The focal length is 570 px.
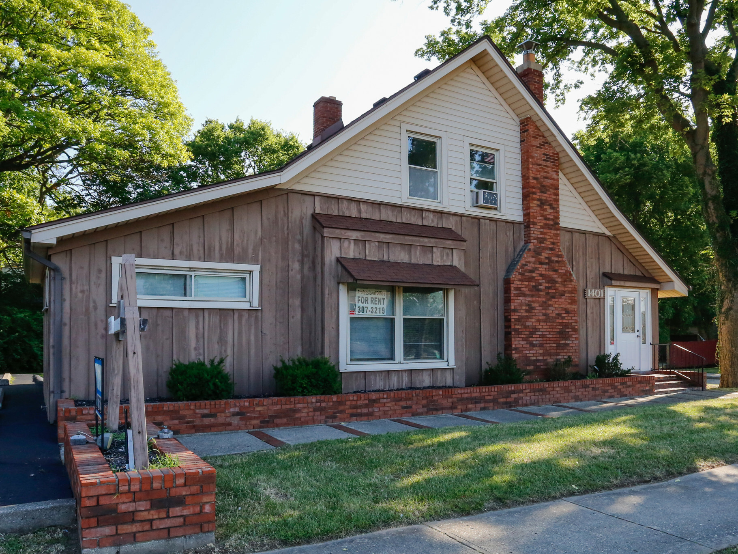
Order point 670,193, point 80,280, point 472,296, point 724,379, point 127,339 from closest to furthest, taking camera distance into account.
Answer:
point 127,339 < point 80,280 < point 472,296 < point 724,379 < point 670,193

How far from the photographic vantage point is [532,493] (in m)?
5.71

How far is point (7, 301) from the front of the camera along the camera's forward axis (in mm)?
22542

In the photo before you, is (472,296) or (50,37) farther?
(50,37)

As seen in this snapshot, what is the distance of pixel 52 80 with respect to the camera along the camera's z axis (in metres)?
18.2

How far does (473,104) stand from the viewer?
13093mm

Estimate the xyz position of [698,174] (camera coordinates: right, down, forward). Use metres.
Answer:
(9.73, -3.03, 17.15)

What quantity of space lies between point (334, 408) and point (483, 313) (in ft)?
15.1

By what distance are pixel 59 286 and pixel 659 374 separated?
14.5m

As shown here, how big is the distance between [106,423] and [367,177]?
22.4ft

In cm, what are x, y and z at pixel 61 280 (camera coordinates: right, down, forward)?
(-455, 5, 839)

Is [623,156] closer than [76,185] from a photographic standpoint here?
No

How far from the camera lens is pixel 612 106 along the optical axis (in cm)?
1750

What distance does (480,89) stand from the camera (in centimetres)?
1328

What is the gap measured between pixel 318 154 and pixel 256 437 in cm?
508

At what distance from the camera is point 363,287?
1095 cm

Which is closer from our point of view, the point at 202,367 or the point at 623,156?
the point at 202,367

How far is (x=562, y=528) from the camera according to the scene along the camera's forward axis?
487 centimetres

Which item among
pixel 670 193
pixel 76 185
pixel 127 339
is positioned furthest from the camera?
pixel 670 193

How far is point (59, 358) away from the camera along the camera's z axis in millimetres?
8327

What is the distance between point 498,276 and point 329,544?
9415 mm

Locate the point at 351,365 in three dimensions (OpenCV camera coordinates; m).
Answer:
(-0.33, 1.63, 10.64)

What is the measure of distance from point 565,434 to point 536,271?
5.47 meters
